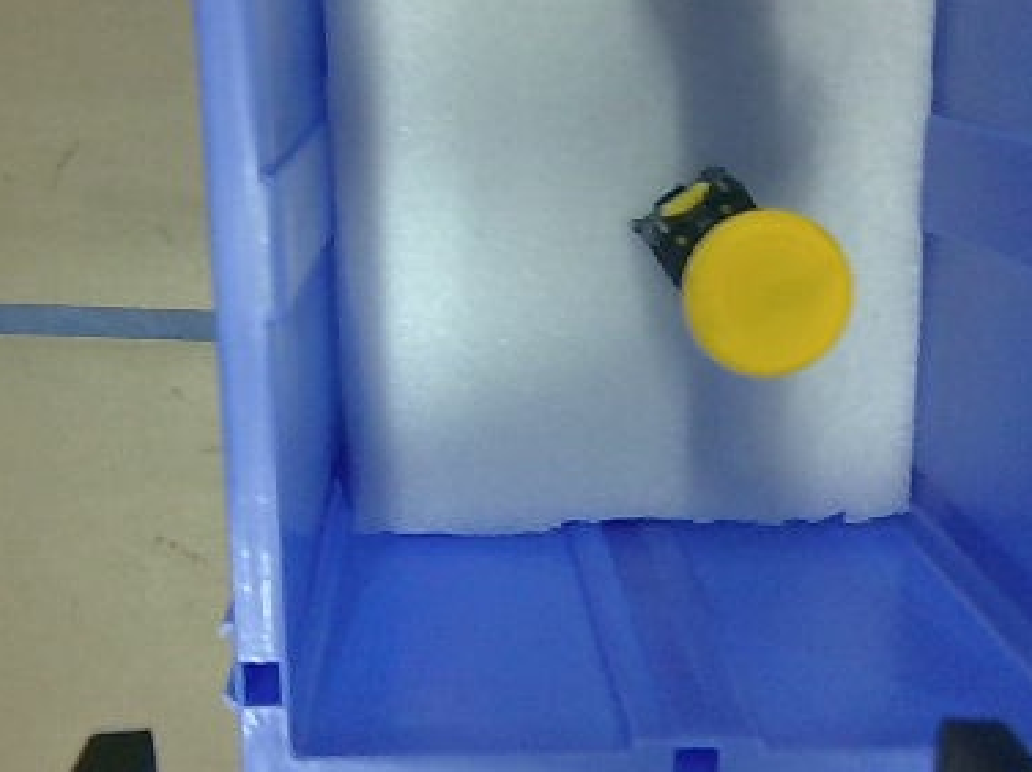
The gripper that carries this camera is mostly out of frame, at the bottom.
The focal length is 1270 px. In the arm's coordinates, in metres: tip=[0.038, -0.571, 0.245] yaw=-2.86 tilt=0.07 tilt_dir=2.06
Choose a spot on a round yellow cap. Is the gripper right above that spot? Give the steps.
Round yellow cap: pixel (767, 294)
Where the gripper would land: (474, 370)
Offset right in the image ≈ 0.063 m
Offset up in the image ≈ 0.035 m
Image right, in the arm's axes = (cos(yaw), sin(yaw)) = (cos(-2.86), sin(-2.86)) = (-0.961, -0.278)
Image up, in the arm's axes = (-sin(yaw), cos(yaw)) = (0.278, -0.961)
Move = offset right × image right + offset up × image up = 0.063 × (-0.961, -0.278) + 0.035 × (0.278, -0.961) = (-0.051, -0.051) m
Target = tip + move = (0.038, -0.571) + (-0.051, -0.051) = (-0.013, -0.622) m
Distance to move = √((-0.051)² + (-0.051)²) = 0.072 m
Lined up (within 0.02 m)? 0.072 ≥ 0.02, so no
